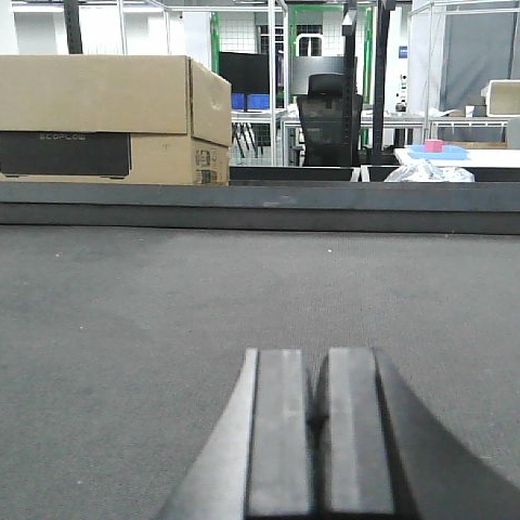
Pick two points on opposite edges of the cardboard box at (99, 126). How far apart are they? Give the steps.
Physical span ~ 21.4 cm
Edges: (99, 55), (99, 181)
Span in pixels = 181 - 55 = 126 px
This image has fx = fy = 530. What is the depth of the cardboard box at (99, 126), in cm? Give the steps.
Depth = focal length * physical span / span in pixels = 530 * 21.4 / 126 = 90.0 cm
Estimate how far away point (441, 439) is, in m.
0.086
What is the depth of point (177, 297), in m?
0.629
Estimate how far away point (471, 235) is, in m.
0.883
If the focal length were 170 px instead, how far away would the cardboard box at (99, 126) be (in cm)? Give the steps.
Depth = focal length * physical span / span in pixels = 170 * 21.4 / 126 = 28.9 cm
